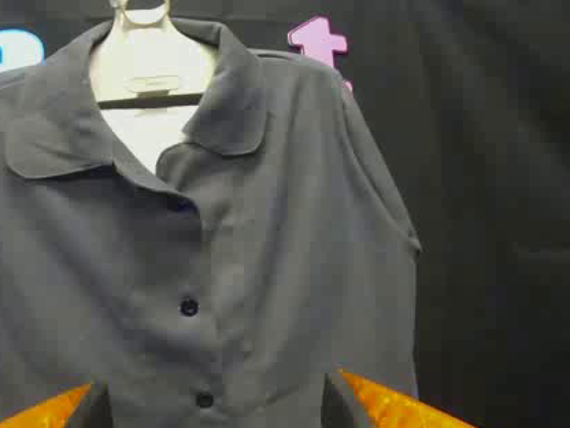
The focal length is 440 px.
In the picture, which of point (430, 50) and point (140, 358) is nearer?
point (140, 358)

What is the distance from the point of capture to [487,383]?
1.183 m

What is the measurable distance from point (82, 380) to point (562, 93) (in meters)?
1.251

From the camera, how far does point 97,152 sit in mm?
336

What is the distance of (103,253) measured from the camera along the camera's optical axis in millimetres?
337

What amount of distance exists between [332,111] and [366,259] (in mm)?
176

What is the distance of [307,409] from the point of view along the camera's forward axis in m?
0.392

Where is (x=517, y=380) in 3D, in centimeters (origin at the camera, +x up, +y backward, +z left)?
(-57.3, -110.4, -72.4)

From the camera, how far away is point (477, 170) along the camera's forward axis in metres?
1.238

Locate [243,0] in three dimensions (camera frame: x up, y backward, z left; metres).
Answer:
(0.669, -1.079, 0.094)

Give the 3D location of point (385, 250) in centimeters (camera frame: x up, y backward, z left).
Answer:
(-4.2, -44.0, -10.3)

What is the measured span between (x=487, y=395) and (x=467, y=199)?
2.336ft

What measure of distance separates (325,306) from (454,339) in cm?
108.6

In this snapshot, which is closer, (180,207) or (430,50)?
(180,207)

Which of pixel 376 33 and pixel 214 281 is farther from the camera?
pixel 376 33

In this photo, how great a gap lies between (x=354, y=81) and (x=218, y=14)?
44.2cm

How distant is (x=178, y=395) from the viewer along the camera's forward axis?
34.7 cm

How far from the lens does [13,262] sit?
1.019 ft

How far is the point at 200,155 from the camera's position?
1.247ft

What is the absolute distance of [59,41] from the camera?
34.50 inches

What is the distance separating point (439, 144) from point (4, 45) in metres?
1.282
